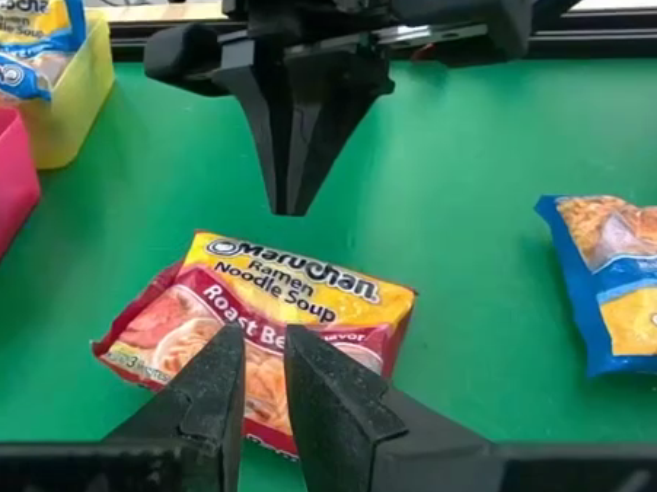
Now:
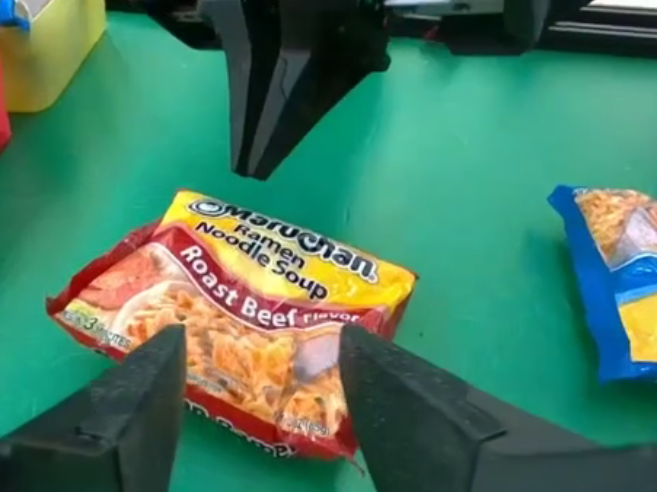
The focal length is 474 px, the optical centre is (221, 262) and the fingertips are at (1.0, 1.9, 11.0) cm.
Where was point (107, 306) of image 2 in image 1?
[144, 345]
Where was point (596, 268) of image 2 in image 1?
[579, 272]
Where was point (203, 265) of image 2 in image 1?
[224, 301]
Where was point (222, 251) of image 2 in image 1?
[239, 287]
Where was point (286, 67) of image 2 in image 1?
[302, 117]
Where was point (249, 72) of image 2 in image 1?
[269, 125]
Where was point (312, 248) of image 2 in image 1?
[319, 276]
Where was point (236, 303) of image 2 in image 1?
[256, 332]
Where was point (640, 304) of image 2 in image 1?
[619, 303]
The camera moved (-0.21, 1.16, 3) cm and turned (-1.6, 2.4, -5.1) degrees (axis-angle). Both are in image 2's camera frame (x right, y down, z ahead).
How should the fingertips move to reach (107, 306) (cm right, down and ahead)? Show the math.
In image 1: (144, 345)
Lens distortion: small
Corrected for the turn = (144, 345) rotated by (1.6, -2.4, 5.1) degrees = (117, 324)
Disparity in y = 324 - 306 = 18 px
Pixels from centre = 324 - 262 = 62 px
Depth = (focal length * move down - pixels from centre * move ahead) / disparity = (474 * 1.16 - 62 * 3) / 18 = (549.84 - 186) / 18 = 363.84 / 18 = 20.2 cm
Right of the camera = (x - centre x) * depth / focal length = (107 - 221) * 20.2 / 474 = -4.9 cm
Down from the camera = (y - centre y) * depth / focal length = (306 - 262) * 20.2 / 474 = 1.9 cm
From the fingertips = (right, down, depth) - fingertips = (-4.9, 1.9, 20.2) - (1.0, 1.9, 11.0) = (-5.9, 0.0, 9.2) cm
Between the fingers? no
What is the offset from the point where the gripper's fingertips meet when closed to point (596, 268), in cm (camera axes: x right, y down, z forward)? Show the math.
In image 1: (579, 272)
Lens distortion: small
Corrected for the turn = (579, 272) rotated by (1.6, -2.4, 5.1) degrees = (547, 289)
Disparity in x = 547 - 596 = -49 px
Pixels from centre = 547 - 221 = 326 px
Depth = (focal length * move right - pixels from centre * move ahead) / disparity = (474 * (-0.21) - 326 * 3) / (-49) = (-99.54 - 978) / (-49) = -1077.54 / (-49) = 22.0 cm
Right of the camera ~ 17.7 cm
Down from the camera ~ 0.3 cm
From the fingertips = (right, down, depth) - fingertips = (17.7, 0.3, 22.0) - (1.0, 1.9, 11.0) = (16.7, -1.6, 11.0) cm
Between the fingers? no
